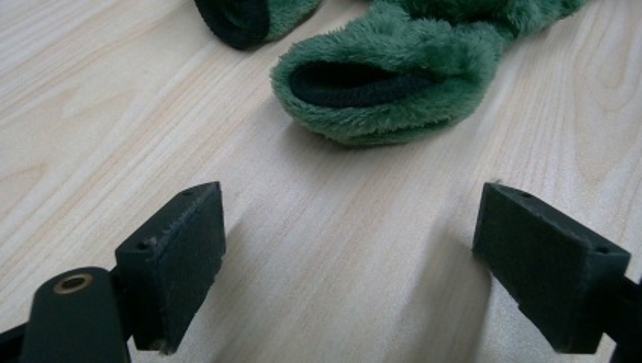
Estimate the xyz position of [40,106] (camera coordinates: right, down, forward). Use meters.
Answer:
(-0.113, -0.030, 0.131)

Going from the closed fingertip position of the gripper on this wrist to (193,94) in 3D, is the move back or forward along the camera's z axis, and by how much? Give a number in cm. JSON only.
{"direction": "forward", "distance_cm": 2.1}

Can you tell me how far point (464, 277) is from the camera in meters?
0.10

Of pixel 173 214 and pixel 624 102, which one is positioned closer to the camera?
pixel 173 214

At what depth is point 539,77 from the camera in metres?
0.14

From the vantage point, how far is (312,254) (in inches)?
4.07

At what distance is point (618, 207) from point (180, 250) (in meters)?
0.14

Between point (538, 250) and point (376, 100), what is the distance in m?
0.06

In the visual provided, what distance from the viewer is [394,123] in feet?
0.35

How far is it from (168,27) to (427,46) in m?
0.12

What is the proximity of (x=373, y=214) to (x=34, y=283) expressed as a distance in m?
0.11

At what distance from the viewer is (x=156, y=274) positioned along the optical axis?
0.06 m

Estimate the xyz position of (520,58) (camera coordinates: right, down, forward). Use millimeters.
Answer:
(88, -55, 145)

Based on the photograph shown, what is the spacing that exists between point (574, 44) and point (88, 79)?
0.706 ft

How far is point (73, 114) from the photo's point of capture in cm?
12.9

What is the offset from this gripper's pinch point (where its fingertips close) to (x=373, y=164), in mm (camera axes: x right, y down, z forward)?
(9, -14, 5)

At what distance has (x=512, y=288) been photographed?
0.252 ft

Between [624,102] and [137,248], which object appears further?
[624,102]

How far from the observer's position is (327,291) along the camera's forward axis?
9.8cm

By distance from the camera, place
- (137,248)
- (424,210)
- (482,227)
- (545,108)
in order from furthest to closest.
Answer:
(545,108) → (424,210) → (482,227) → (137,248)

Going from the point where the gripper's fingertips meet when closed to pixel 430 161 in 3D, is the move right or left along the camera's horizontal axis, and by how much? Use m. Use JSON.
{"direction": "right", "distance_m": 0.030}

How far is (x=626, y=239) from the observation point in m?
0.11

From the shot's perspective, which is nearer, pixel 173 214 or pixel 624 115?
pixel 173 214

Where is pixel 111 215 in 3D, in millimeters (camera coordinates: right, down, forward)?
(-70, 11, 109)

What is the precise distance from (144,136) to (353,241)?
0.287 feet

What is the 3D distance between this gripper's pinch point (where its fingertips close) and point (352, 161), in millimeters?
16

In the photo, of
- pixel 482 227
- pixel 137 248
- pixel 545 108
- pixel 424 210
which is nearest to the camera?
pixel 137 248
